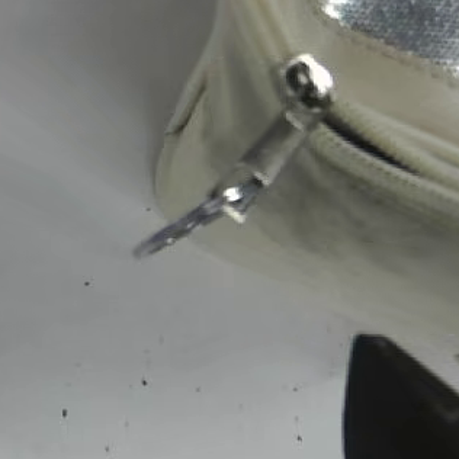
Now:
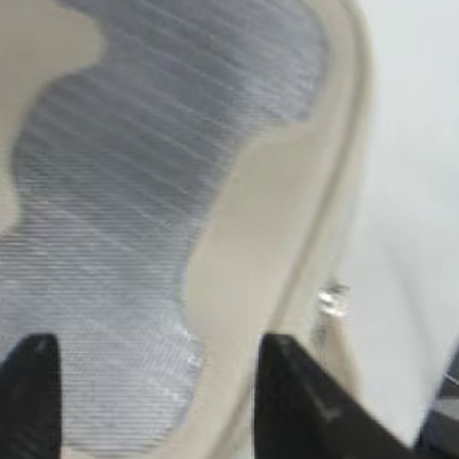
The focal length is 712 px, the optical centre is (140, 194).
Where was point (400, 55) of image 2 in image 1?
out of view
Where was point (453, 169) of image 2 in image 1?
out of view
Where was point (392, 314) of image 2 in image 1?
out of view
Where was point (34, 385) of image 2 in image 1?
on the gripper
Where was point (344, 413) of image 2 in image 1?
on the gripper
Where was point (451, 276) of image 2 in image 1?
out of view
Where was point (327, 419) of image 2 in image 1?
on the gripper
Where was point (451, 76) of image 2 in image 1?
out of view
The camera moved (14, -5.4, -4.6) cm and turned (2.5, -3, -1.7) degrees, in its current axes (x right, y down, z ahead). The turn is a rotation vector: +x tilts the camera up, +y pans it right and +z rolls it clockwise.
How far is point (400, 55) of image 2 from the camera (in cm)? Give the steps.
Match in image 1: out of view, so can't triangulate
Estimated depth ~ 38.1 cm
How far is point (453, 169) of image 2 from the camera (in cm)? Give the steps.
Match in image 1: out of view, so can't triangulate
Estimated depth ~ 36.6 cm
